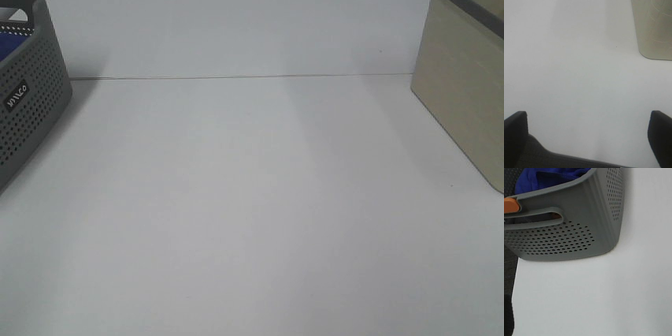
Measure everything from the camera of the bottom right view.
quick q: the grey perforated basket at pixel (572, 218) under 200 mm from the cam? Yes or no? no
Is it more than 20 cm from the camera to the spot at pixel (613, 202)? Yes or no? yes
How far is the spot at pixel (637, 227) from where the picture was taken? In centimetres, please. 47.4 cm
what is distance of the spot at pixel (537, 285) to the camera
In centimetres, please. 47.0 cm
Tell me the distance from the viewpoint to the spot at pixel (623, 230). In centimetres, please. 48.0 cm
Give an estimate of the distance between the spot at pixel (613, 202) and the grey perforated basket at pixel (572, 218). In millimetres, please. 102 mm
